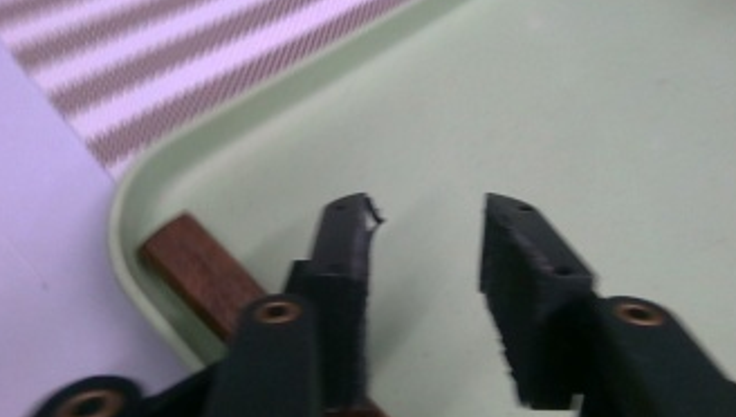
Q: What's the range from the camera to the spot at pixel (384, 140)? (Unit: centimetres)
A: 16.8 centimetres
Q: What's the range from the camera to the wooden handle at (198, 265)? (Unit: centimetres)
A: 12.5 centimetres
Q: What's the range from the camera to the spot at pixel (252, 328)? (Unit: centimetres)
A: 6.7 centimetres
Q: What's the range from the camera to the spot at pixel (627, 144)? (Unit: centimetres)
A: 18.7 centimetres
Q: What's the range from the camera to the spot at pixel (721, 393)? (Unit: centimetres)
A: 5.3 centimetres
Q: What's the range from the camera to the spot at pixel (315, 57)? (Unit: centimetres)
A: 16.7 centimetres
